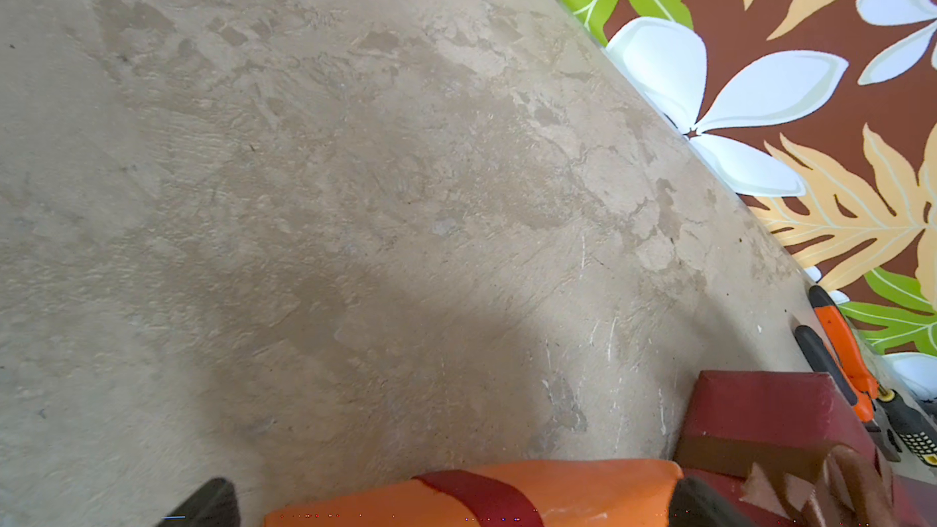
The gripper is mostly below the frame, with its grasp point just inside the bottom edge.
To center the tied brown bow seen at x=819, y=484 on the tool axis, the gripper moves 155 mm right and 82 mm down.
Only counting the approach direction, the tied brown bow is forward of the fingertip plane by 67 mm.
